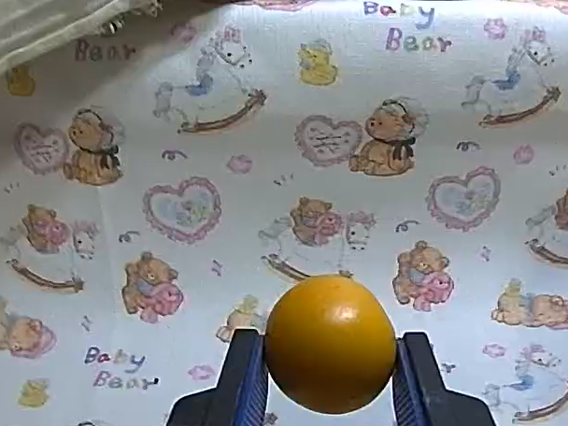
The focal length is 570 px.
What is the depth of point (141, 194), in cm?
25.5
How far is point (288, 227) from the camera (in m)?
0.268
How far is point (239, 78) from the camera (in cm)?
23.2
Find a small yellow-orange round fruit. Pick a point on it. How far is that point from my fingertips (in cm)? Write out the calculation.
Where the fingertips would meet: at (321, 348), depth ≈ 13.1 cm
Small yellow-orange round fruit: at (328, 335), depth ≈ 11.0 cm
Ahead = object depth - fingertip depth = 11.0 - 13.1 = -2.1 cm
Right of the fingertips ≈ 0.1 cm
Down from the fingertips ≈ -0.8 cm
Distance = sqrt(ahead^2 + right^2 + down^2) = sqrt((-2.1)^2 + 0.1^2 + (-0.8)^2) = 2.2 cm
